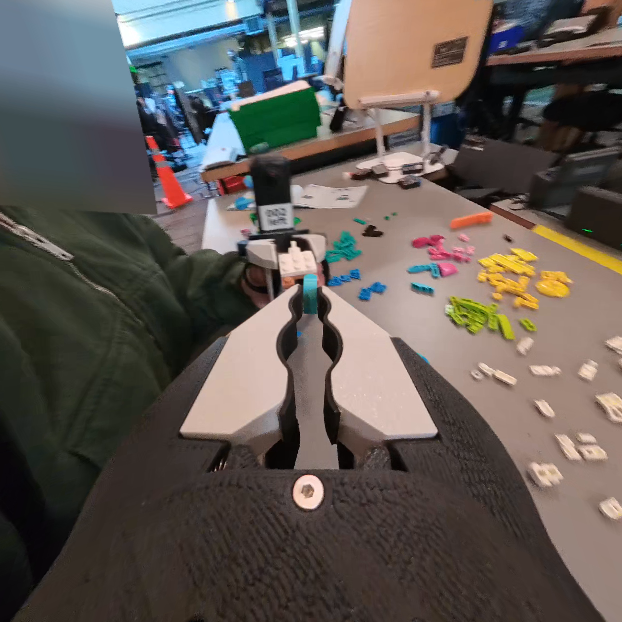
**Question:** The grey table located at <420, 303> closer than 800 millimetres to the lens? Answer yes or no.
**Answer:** yes

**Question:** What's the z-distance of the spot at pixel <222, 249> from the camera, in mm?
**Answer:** 585 millimetres

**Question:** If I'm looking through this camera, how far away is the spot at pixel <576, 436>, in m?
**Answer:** 0.217 metres

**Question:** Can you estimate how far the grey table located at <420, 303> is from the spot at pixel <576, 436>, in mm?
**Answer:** 196 millimetres

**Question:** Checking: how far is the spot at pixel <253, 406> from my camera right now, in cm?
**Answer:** 7.1 centimetres

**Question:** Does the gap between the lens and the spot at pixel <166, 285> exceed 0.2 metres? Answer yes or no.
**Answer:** yes

